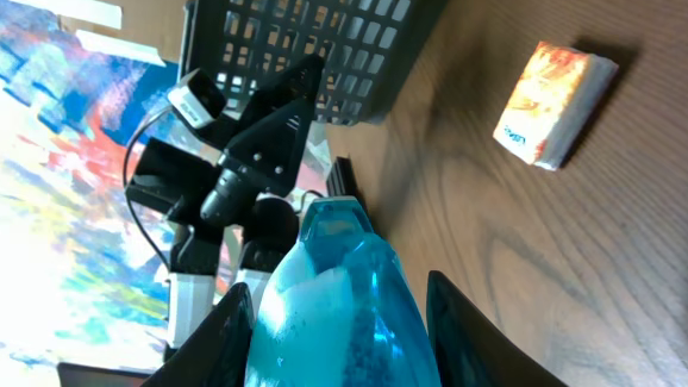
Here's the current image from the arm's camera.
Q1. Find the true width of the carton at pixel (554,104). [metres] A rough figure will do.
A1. 0.05 metres.

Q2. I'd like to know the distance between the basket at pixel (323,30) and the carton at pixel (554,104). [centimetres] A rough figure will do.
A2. 28 centimetres.

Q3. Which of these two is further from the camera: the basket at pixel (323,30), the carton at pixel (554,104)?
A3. The basket.

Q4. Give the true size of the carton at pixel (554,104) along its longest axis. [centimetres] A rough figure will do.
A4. 7 centimetres.

